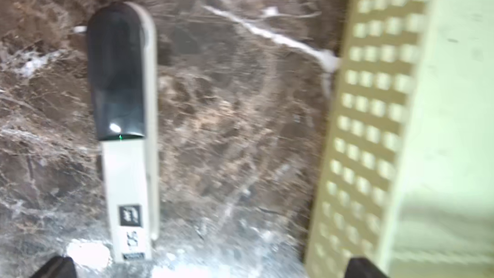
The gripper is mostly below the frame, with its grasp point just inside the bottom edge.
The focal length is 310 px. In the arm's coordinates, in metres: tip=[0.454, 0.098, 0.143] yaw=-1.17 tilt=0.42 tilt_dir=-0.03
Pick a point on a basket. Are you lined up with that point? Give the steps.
Basket: at (489, 177)
Spot straight below the gripper: (176, 157)
Gap right in the picture ≈ 0.267 m
Gap up in the picture ≈ -0.029 m
Picture right, in the arm's axes = (cos(yaw), sin(yaw)) = (cos(-1.17), sin(-1.17)) = (0.390, -0.921)
Picture up, in the arm's axes = (-sin(yaw), cos(yaw)) = (0.921, 0.390)
Move = gap right × picture right + gap up × picture up = 0.267 × (0.390, -0.921) + (-0.029) × (0.921, 0.390) = (0.077, -0.257) m
Goal = tip + move = (0.454, 0.098) + (0.077, -0.257) = (0.531, -0.159) m
Distance to move = √(0.077² + (-0.257)²) = 0.268 m
Lined up (within 0.02 m)? 0.268 ≥ 0.02, so no
